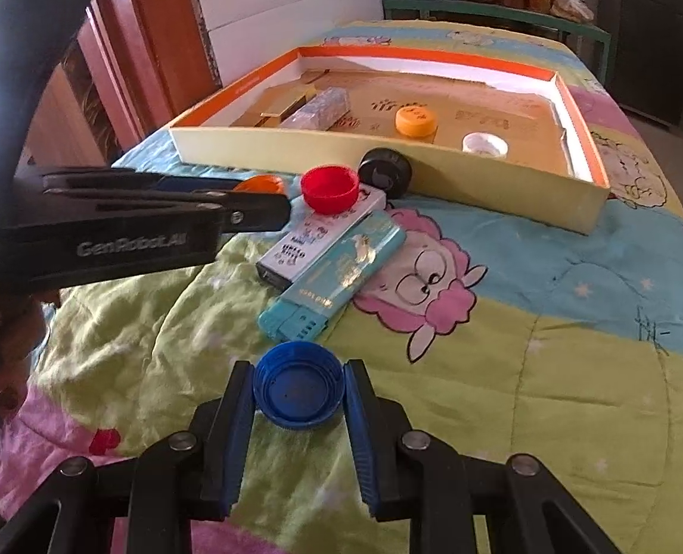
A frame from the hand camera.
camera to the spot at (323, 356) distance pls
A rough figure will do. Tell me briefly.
Close to 123 mm.
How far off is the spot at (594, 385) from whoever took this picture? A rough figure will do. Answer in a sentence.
Its depth is about 121 mm.
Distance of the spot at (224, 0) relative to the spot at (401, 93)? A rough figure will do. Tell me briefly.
Best guess: 290 mm.
